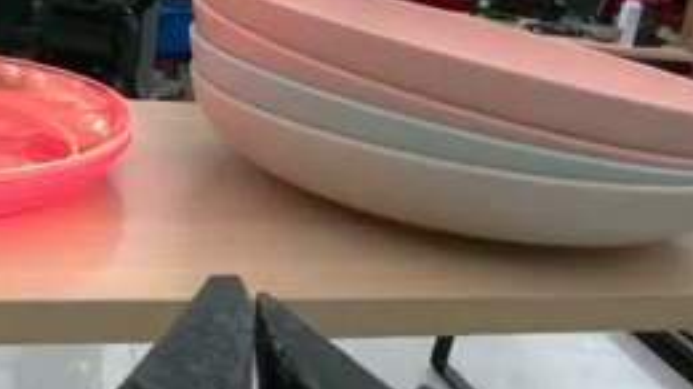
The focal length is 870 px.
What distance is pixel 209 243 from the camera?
24.4cm

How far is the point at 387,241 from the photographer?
0.27 metres

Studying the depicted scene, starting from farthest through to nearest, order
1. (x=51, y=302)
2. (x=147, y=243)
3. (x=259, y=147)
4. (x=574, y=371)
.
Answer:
(x=574, y=371)
(x=259, y=147)
(x=147, y=243)
(x=51, y=302)

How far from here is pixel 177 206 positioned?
0.26 metres

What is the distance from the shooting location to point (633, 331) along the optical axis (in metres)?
0.28

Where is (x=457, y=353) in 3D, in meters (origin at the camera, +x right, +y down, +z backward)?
(0.060, 0.091, -0.527)

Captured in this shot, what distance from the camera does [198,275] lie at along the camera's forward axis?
22.3 cm

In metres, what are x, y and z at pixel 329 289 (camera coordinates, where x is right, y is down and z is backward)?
(-0.006, 0.025, -0.232)

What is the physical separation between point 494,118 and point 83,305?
11.5 centimetres

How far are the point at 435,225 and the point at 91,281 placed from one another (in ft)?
0.33

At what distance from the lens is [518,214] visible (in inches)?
9.69

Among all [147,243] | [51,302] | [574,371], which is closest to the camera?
[51,302]

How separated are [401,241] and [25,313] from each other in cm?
12.0

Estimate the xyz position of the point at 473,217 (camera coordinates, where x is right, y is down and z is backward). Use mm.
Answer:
(33, 6, -249)

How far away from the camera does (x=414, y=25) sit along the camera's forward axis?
15.70 inches

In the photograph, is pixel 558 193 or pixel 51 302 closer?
pixel 51 302

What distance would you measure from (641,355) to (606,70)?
264 mm

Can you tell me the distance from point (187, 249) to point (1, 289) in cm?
5.7

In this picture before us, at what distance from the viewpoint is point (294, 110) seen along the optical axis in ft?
0.82

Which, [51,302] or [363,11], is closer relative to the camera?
[51,302]

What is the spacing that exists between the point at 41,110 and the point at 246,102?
95 millimetres

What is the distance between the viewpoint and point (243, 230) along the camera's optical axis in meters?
0.26

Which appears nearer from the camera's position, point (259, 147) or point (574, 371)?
point (259, 147)
